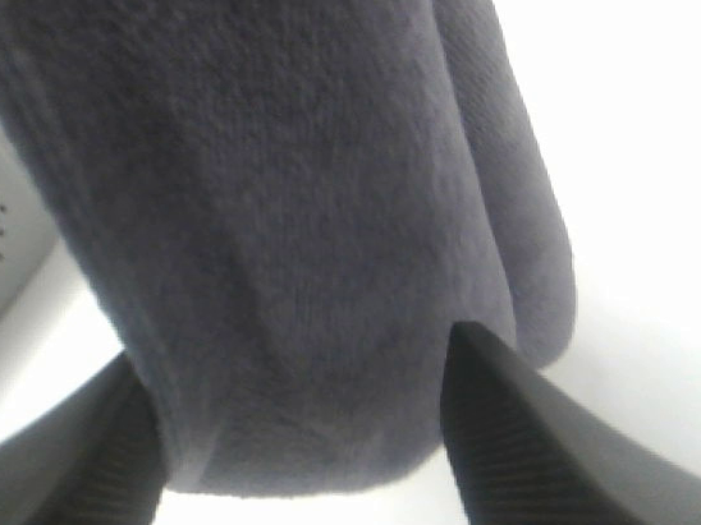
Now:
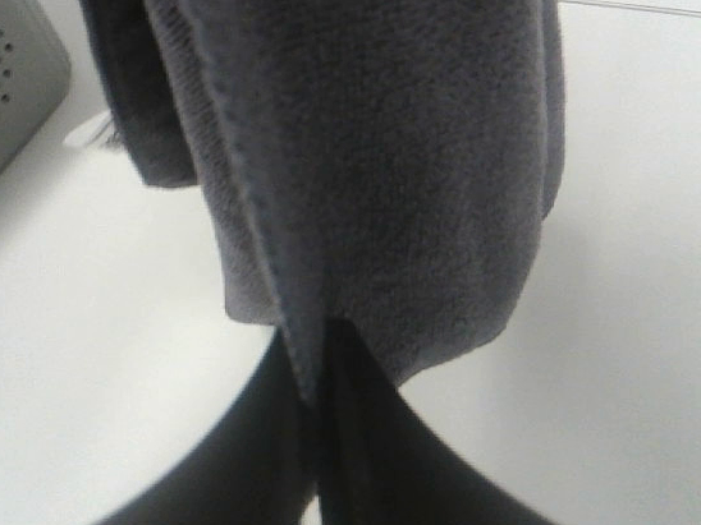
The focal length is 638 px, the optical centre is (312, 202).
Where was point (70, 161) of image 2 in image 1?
[62, 312]
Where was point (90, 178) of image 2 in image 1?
[82, 328]
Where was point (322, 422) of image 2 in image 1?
on the gripper
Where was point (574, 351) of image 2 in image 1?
hidden
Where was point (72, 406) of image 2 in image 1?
out of view
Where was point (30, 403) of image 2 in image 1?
out of view
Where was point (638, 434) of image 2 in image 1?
out of view
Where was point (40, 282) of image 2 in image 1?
hidden
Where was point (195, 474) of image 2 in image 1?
on the gripper
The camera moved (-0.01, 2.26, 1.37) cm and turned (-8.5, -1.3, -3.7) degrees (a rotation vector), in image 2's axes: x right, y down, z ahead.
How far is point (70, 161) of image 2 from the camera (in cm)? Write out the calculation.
Same point in image 1: (62, 312)
Lens distortion: small
Corrected for the turn = (62, 312) rotated by (8.5, 1.3, 3.7) degrees = (78, 200)
Parallax in y = 200 - 161 = 39 px
Pixels from centre = 200 - 202 = -2 px
Depth = (focal length × move down - pixels from centre × move ahead) / parallax = (638 × 2.26 - (-2) × 1.37) / 39 = (1441.88 - (-2.74)) / 39 = 1444.62 / 39 = 37.0 cm
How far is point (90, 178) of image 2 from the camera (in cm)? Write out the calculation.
Same point in image 1: (82, 328)
Lens distortion: small
Corrected for the turn = (82, 328) rotated by (8.5, 1.3, 3.7) degrees = (97, 217)
Parallax in y = 217 - 178 = 39 px
Pixels from centre = 217 - 202 = 15 px
Depth = (focal length × move down - pixels from centre × move ahead) / parallax = (638 × 2.26 - 15 × 1.37) / 39 = (1441.88 - 20.55) / 39 = 1421.33 / 39 = 36.4 cm
